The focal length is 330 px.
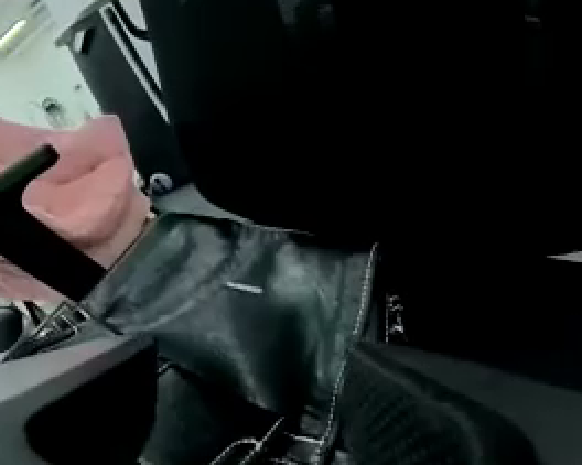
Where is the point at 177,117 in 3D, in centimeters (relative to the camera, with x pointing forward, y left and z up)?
(37.8, 14.0, 14.0)

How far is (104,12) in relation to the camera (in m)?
1.14

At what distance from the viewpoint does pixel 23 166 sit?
279 millimetres

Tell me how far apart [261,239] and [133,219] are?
946 mm

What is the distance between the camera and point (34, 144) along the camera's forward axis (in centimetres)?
102.8

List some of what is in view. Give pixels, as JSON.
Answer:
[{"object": "bag", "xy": [225, 336]}]

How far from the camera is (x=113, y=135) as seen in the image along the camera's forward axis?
104.4 cm

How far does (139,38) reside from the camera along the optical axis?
4.049ft

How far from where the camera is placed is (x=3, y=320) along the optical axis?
0.493 feet

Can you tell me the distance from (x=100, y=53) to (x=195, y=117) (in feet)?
4.44

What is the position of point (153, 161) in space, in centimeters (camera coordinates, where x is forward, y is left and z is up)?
(161.8, 72.1, 35.8)

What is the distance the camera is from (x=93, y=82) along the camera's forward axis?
132.1 centimetres

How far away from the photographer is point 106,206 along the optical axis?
37.30 inches
